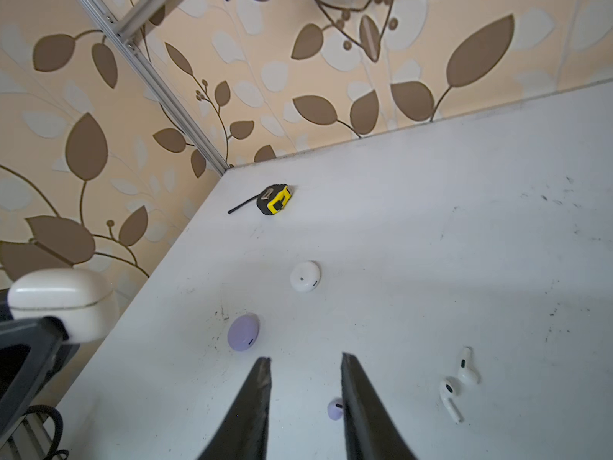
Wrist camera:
The counter at (486, 239) and the white earbud at (467, 370) differ in depth, and the closer of them is the white earbud.
The actual distance between the spot at (230, 164) and the counter at (486, 239) is close to 81 cm.
Of the spot at (251, 408) and the spot at (291, 173), the one in front from the camera's view is the spot at (251, 408).
The distance from the camera to the spot at (230, 164) is 92 cm.
In this image, the depth of the spot at (61, 187) is roughly 58 cm.
The camera is separated from the spot at (87, 189) by 61 cm.
The spot at (516, 27) is at a depth of 40 cm.
